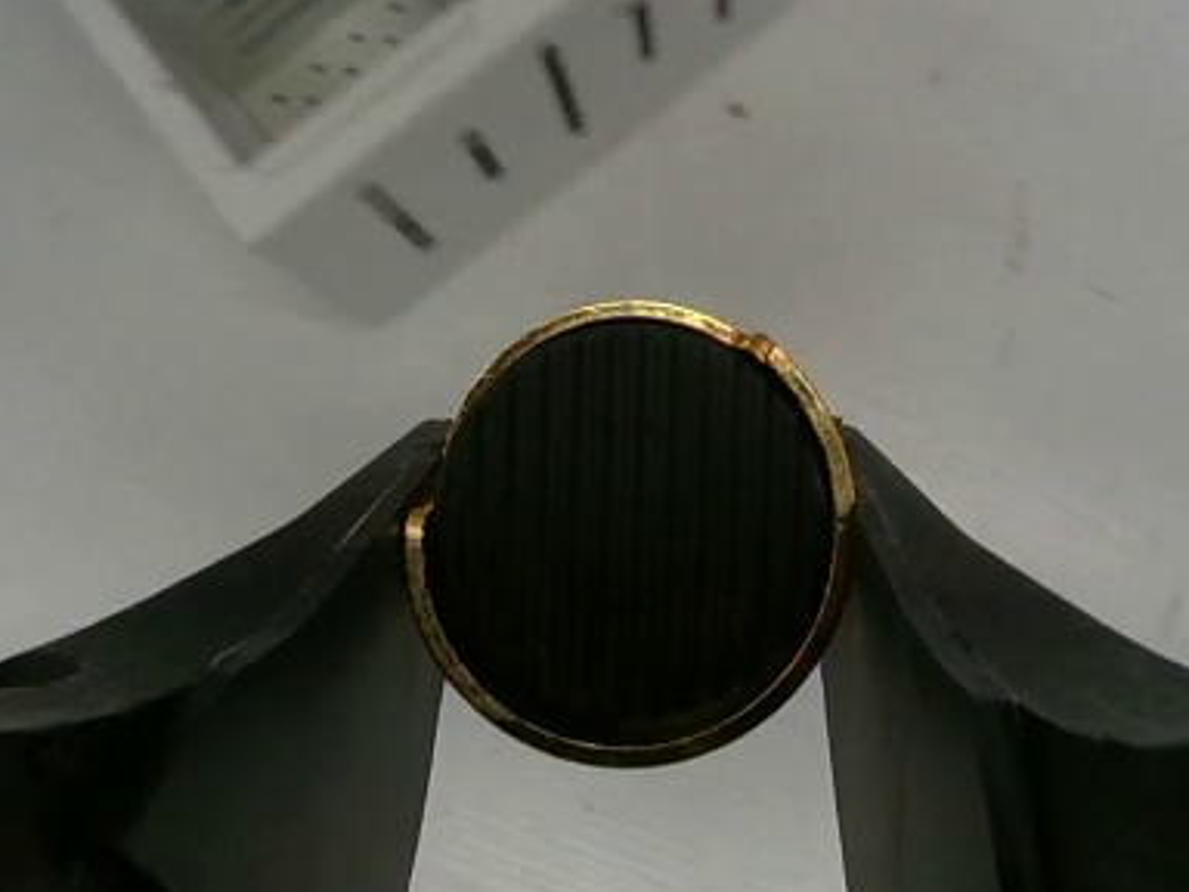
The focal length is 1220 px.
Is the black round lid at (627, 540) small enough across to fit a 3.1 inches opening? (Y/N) Y
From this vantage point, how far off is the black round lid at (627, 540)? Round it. The black round lid at (627, 540) sits about 5 inches away.
